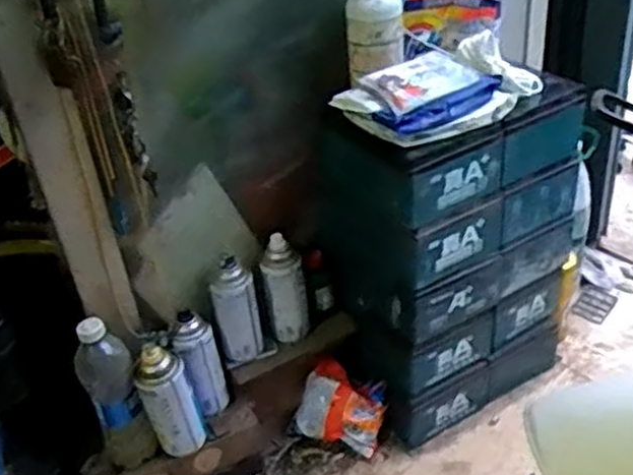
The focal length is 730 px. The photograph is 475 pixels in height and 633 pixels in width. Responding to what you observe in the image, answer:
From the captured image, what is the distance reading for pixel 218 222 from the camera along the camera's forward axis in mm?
971

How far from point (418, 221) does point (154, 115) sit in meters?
0.34

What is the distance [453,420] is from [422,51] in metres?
0.56

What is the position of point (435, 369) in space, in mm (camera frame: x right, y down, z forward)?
(170, 190, 1054)

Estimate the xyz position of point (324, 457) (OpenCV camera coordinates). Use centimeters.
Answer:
(1.2, 33.0, 109.7)

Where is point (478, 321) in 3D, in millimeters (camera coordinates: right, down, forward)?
(234, 123, 1068)

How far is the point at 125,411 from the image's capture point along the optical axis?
36.55 inches

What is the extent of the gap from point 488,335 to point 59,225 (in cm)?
63.0

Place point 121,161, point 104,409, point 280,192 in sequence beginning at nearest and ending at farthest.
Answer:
point 121,161
point 104,409
point 280,192

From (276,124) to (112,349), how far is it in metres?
0.37

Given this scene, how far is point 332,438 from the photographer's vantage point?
1088 mm

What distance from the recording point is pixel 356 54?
947mm

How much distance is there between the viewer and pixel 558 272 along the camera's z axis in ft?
3.75

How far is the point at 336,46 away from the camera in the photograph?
1.02 metres

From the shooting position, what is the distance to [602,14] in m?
1.30

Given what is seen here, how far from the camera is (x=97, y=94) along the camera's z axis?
2.621ft

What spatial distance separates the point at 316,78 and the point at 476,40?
0.722ft

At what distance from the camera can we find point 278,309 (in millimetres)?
1055

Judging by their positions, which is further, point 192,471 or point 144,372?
point 192,471

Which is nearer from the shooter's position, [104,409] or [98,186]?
[98,186]

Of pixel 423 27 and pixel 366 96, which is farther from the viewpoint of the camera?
pixel 423 27

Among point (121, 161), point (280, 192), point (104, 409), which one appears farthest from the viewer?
point (280, 192)

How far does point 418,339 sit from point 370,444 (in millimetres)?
196
